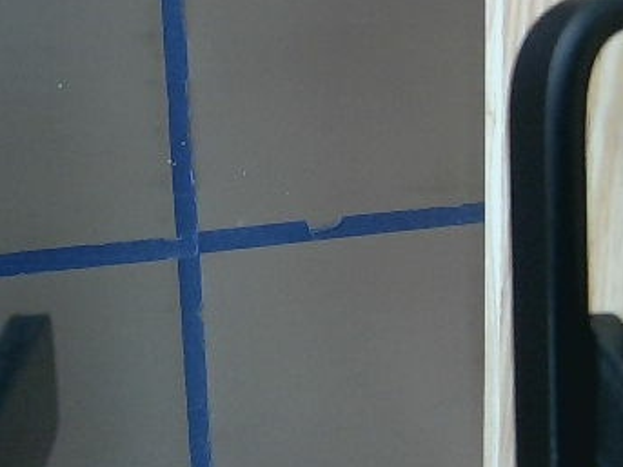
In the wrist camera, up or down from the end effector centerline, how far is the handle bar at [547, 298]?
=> up by 0.6in
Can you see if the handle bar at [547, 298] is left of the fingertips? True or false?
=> false
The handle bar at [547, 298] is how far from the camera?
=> 5.4in
